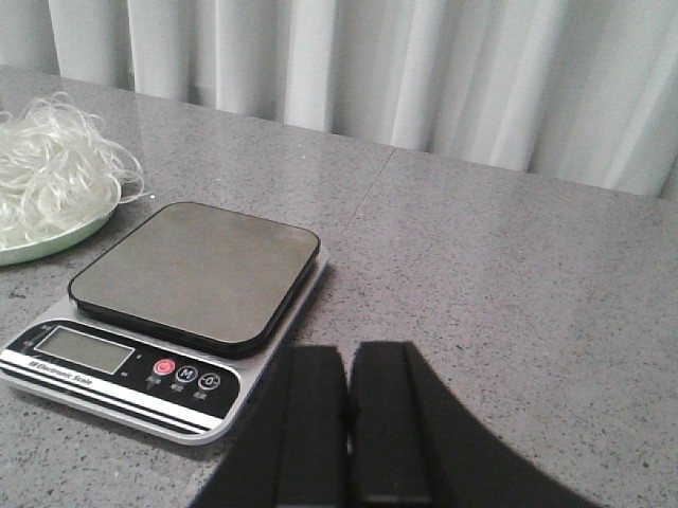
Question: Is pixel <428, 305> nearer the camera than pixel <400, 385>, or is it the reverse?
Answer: Pixel <400, 385>.

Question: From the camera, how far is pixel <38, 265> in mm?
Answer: Around 410 millimeters.

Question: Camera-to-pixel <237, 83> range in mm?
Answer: Around 726 millimeters.

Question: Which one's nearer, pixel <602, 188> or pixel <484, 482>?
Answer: Pixel <484, 482>.

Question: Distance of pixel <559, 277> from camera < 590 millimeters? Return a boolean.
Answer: True

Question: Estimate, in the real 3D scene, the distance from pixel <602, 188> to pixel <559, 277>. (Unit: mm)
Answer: Around 235 millimeters.

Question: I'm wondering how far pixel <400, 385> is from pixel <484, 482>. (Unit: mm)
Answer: Around 30 millimeters.

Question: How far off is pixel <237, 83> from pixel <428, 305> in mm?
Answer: Around 463 millimeters.

